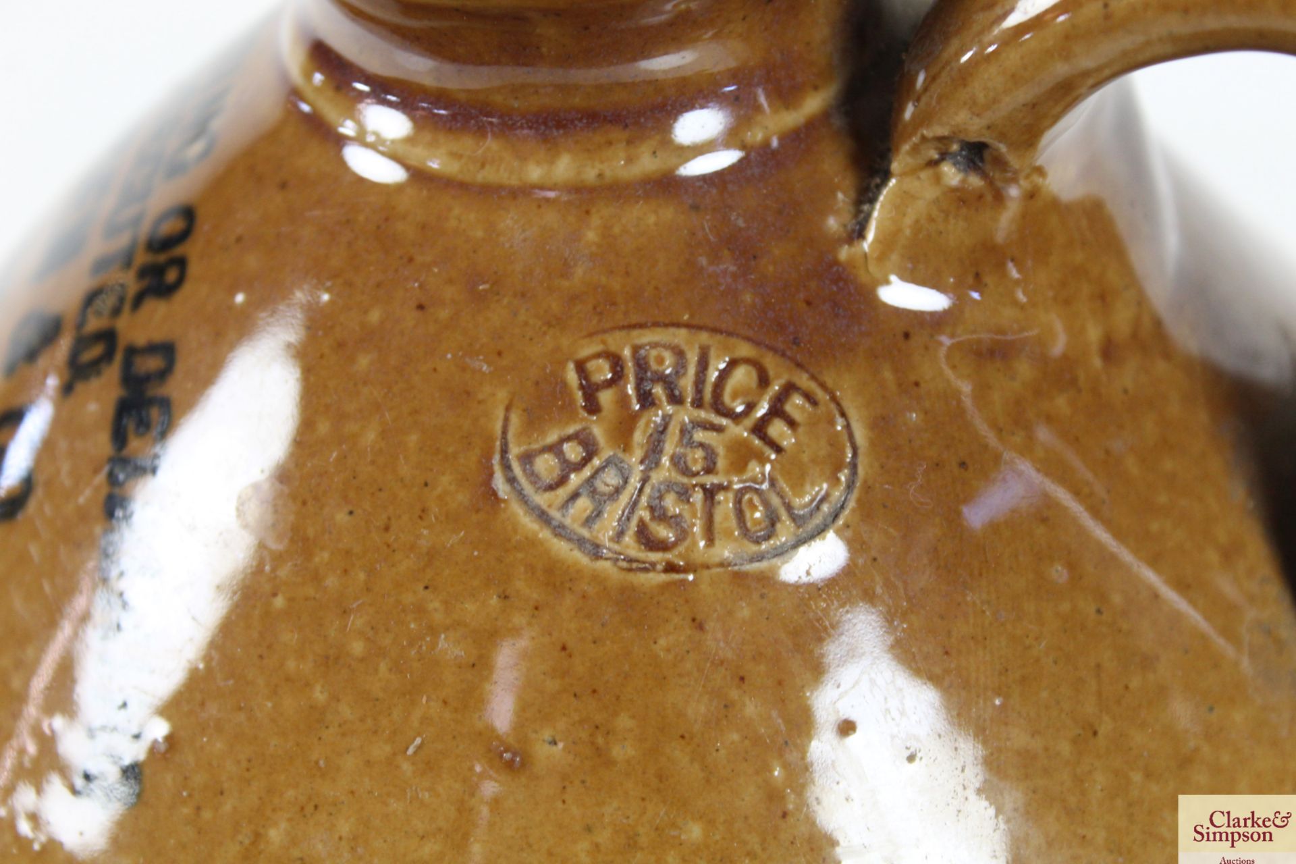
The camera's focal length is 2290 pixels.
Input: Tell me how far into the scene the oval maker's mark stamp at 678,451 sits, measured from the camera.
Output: The camera is 17.8 cm from the oval maker's mark stamp at 678,451.
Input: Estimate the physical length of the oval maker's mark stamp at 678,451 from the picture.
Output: My estimate is 2.8 cm.
